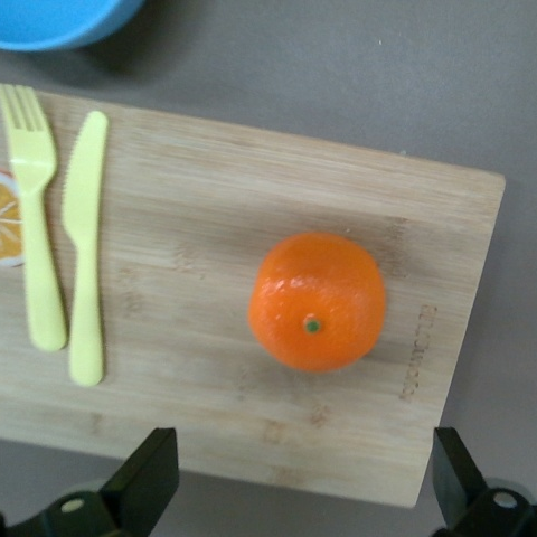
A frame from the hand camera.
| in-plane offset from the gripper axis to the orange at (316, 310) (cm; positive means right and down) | 0.2, -4.0 |
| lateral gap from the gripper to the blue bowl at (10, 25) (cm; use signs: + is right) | -14.8 |
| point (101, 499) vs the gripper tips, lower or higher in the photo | lower |
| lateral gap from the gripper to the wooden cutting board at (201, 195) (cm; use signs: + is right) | -6.7 |
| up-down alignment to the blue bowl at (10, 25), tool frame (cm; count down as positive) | -17.9 |
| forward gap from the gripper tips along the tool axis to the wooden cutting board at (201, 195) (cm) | 9.7 |
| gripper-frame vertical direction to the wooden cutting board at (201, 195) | up |
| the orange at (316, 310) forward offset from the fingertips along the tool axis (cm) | 4.8 |
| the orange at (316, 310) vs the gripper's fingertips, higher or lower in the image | higher |
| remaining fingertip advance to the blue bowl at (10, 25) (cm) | 6.3 |
